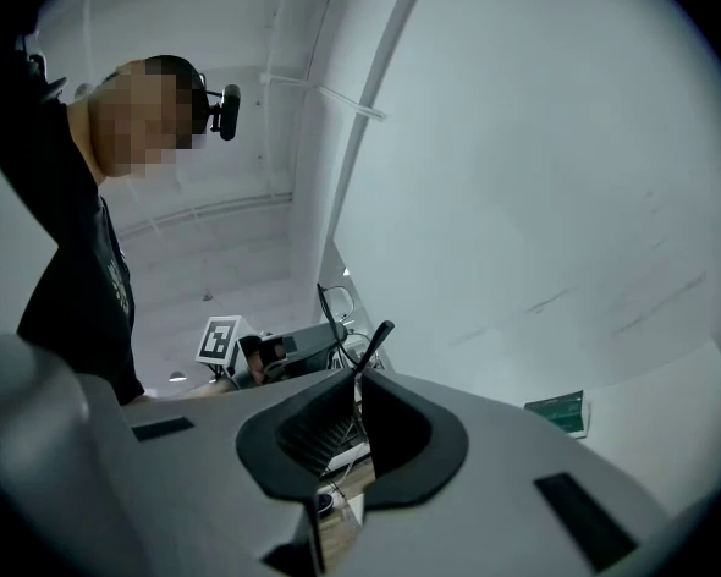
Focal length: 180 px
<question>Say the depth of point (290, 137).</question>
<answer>roughly 1.61 m</answer>
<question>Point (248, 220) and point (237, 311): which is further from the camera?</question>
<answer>point (237, 311)</answer>
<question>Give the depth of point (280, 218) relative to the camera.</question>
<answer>roughly 2.77 m</answer>
